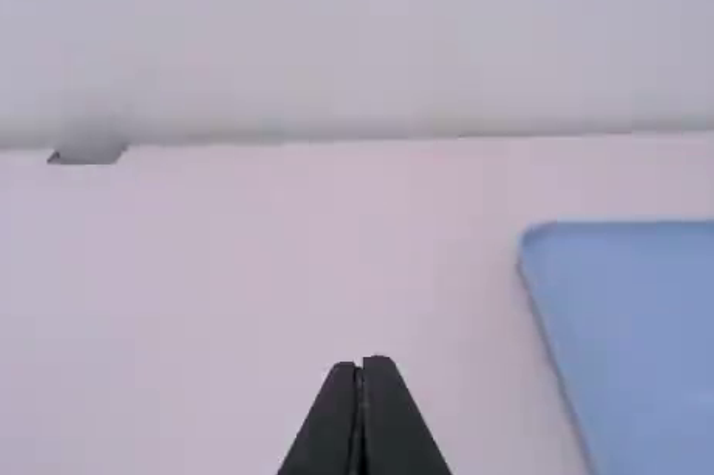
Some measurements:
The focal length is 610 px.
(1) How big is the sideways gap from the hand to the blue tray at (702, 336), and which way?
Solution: Lining my fingers up with the blue tray at (702, 336) takes a sideways move of 19.9 centimetres right.
